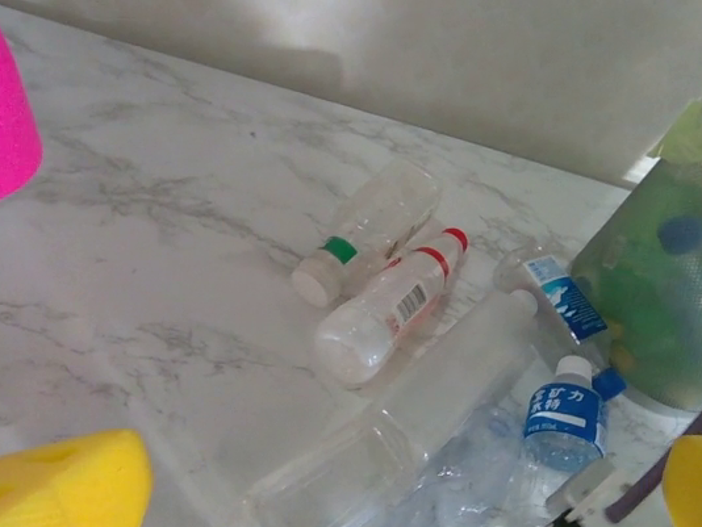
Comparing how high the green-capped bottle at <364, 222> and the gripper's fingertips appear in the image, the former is higher.
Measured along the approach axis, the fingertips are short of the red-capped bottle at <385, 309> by 10 inches.
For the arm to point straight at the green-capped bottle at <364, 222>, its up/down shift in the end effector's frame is 3 inches down.
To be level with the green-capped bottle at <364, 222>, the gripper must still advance 13 inches.
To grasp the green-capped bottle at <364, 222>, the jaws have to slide left.
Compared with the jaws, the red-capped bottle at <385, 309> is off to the left.
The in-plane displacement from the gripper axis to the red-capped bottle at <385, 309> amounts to 1 inch left and 5 inches down.
